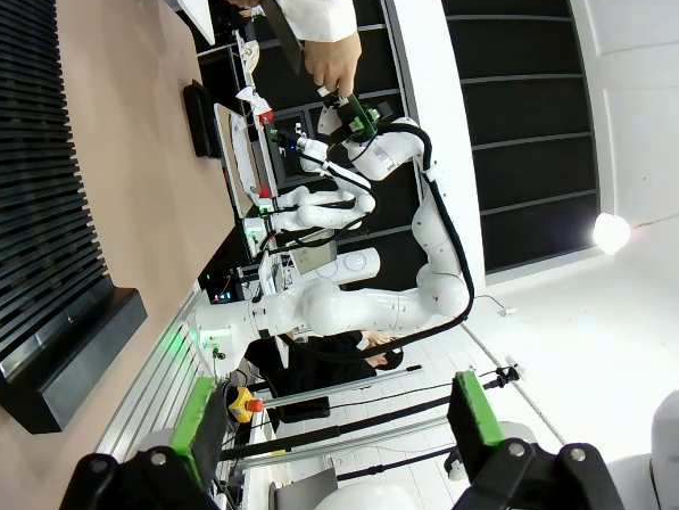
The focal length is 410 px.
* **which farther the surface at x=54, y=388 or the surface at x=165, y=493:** the surface at x=54, y=388
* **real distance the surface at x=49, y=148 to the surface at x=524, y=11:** 6.19 m
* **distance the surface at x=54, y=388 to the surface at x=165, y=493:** 0.15 m
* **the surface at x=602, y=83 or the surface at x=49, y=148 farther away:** the surface at x=602, y=83
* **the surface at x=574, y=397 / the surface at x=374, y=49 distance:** 4.54 m
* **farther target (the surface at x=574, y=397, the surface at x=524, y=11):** the surface at x=524, y=11
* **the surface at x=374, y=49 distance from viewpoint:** 4.79 m
